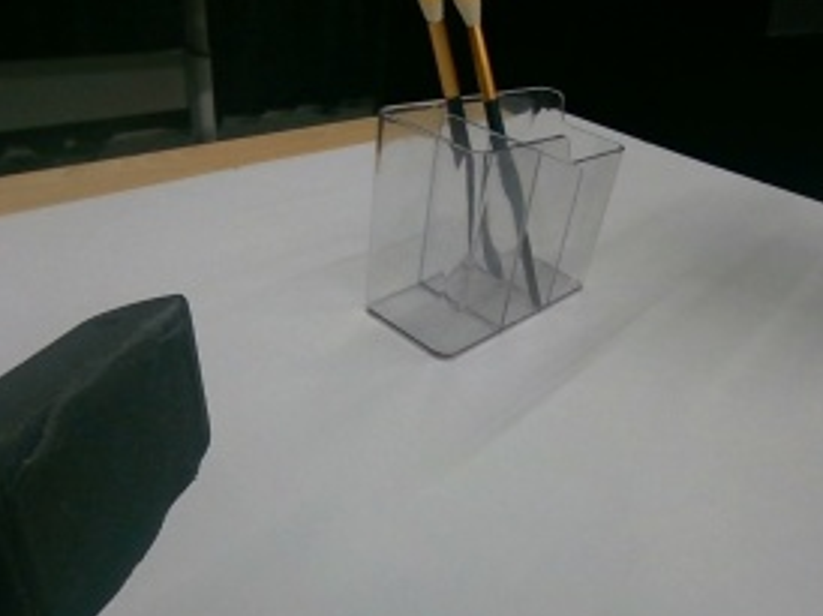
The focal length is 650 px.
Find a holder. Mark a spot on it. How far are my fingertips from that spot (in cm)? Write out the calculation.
Where the fingertips would meet: at (509, 317), depth ≈ 10.8 cm
Holder: at (491, 223), depth ≈ 28.2 cm
Ahead = object depth − fingertip depth = 28.2 − 10.8 = 17.4 cm
Right of the fingertips ≈ 0.0 cm
Down from the fingertips ≈ -4.8 cm
Straight-line distance = √(ahead² + right² + down²) = √(17.4² + 0.0² + (-4.8)²) = 18.0 cm
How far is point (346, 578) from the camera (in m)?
0.209
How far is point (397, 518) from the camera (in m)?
0.231
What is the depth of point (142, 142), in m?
2.087
